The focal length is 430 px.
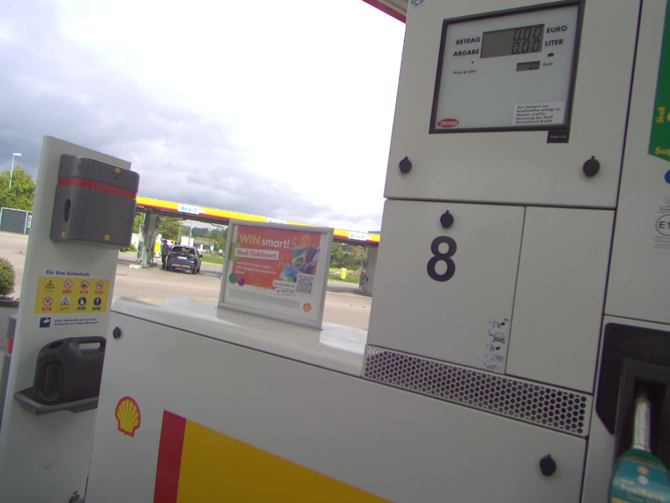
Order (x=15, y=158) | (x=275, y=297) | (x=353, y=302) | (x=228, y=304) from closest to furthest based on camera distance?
(x=228, y=304), (x=275, y=297), (x=353, y=302), (x=15, y=158)

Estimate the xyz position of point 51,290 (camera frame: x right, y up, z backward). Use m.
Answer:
(-7.95, -1.05, -11.99)

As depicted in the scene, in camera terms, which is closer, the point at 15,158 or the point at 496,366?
the point at 496,366

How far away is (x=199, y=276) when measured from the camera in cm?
2377

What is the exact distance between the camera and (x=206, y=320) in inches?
414

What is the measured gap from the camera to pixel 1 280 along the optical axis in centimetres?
801

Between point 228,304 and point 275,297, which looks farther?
point 275,297

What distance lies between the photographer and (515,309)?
27215 millimetres

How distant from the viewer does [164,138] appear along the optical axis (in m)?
2.06

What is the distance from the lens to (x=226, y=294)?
17.0 m

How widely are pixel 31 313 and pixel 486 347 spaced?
9905 mm

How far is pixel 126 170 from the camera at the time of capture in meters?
2.22

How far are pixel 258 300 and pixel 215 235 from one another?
15.5m

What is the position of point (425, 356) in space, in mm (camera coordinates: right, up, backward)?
(1901, -2120, -8991)

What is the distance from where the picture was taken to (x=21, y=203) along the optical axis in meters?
48.2

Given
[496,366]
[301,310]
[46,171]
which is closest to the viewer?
[46,171]

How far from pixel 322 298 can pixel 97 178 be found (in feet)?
68.2

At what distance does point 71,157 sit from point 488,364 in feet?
29.9

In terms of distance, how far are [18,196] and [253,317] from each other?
49.6 meters

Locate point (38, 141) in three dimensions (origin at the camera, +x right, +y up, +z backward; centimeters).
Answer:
(-128, 45, -187)

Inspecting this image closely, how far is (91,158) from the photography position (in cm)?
210

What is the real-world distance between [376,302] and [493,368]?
50.1 ft

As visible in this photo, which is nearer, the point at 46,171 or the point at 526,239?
the point at 46,171
